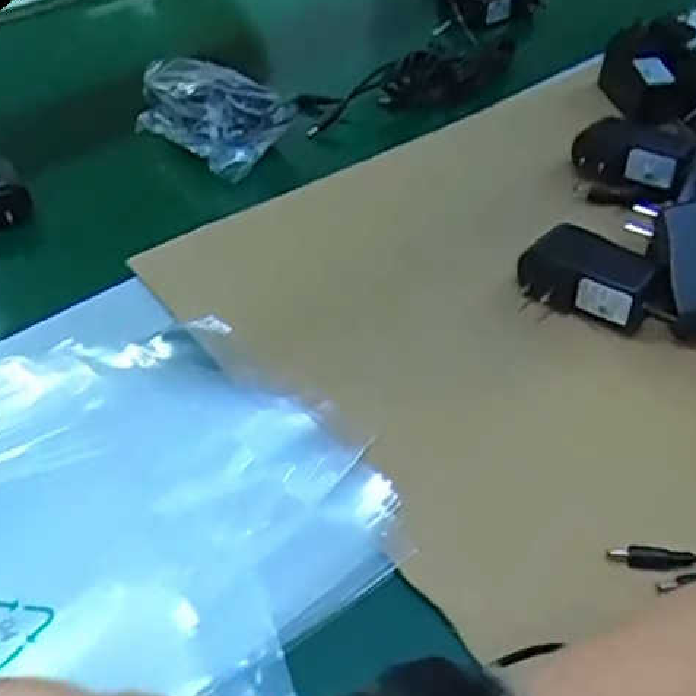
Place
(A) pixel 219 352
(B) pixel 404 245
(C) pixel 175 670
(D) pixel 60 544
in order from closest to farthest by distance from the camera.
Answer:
(C) pixel 175 670 < (D) pixel 60 544 < (A) pixel 219 352 < (B) pixel 404 245

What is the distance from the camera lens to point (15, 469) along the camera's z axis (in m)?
0.396

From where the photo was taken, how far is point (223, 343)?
45.5 centimetres

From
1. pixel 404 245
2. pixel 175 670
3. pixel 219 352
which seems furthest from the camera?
pixel 404 245

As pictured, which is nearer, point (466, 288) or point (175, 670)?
point (175, 670)

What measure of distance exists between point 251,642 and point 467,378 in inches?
8.31

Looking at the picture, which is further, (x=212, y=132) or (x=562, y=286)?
(x=212, y=132)

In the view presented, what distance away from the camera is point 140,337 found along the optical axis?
457 millimetres

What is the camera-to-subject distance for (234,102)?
0.588m

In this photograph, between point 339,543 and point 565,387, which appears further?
point 565,387

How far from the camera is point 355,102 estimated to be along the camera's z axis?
654 mm

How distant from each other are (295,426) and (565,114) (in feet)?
1.078

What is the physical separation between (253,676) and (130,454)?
12.3 cm

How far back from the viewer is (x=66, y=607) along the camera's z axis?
346 millimetres

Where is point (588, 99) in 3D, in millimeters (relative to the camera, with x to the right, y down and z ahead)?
(181, -187, 628)

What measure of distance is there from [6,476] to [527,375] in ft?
0.906

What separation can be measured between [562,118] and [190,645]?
0.433 m

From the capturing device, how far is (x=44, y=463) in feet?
1.304

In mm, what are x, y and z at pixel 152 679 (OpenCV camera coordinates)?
(-75, 127, 326)

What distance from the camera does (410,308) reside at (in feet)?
1.642

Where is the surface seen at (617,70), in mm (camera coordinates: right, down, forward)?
(201, -206, 620)

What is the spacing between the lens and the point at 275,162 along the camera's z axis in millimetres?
658

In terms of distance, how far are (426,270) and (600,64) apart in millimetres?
263
